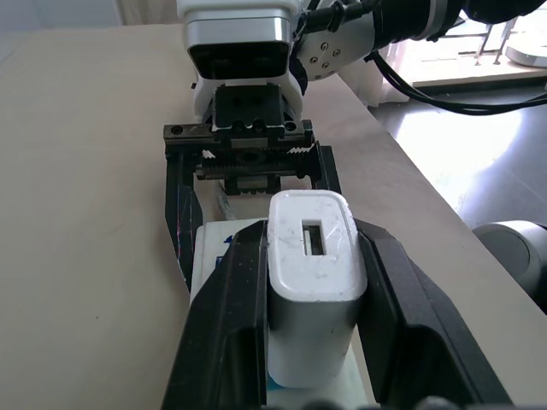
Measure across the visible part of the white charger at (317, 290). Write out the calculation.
Real size ≈ 5.8 cm
Edges: (317, 190), (317, 387)
Apparent size = 387 - 190 = 197 px
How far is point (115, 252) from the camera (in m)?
0.19
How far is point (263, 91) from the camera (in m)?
0.16
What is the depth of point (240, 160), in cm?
18.2
